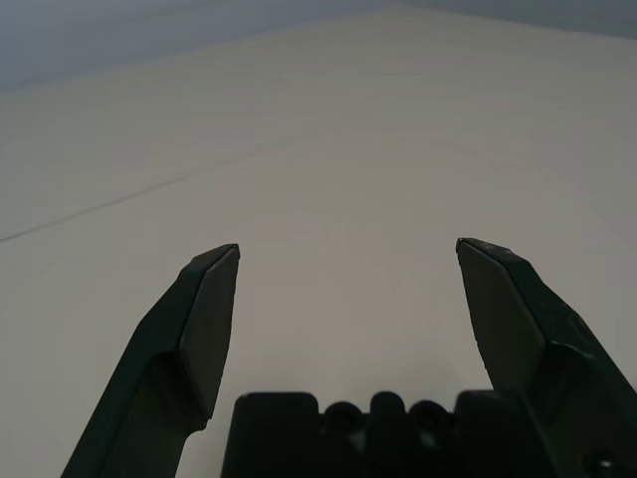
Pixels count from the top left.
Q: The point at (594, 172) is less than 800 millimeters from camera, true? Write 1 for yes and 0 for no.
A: 1
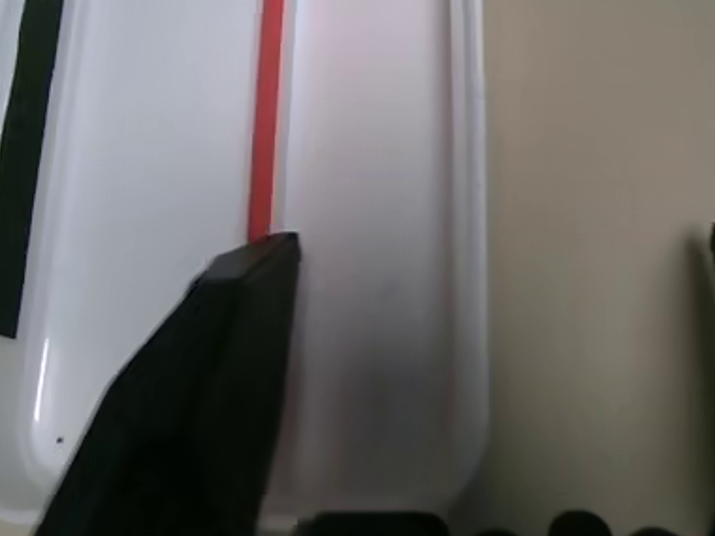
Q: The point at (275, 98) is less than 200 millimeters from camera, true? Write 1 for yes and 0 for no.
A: 1
